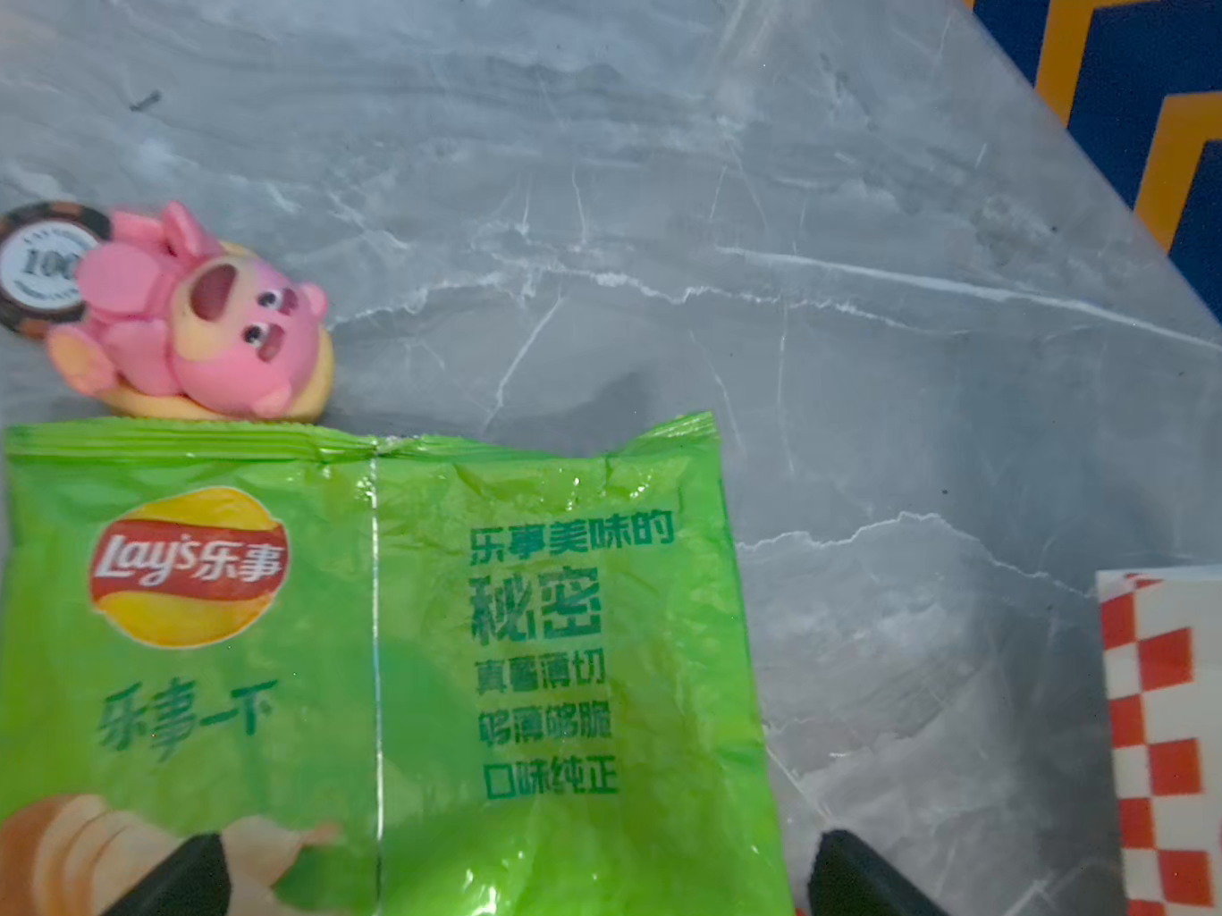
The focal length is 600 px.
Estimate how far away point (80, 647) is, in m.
0.126
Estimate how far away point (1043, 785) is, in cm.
18.3
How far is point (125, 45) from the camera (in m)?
0.193
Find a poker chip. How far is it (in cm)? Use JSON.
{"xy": [28, 251], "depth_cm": 16.7}
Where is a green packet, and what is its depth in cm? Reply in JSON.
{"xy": [409, 650], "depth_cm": 14.6}
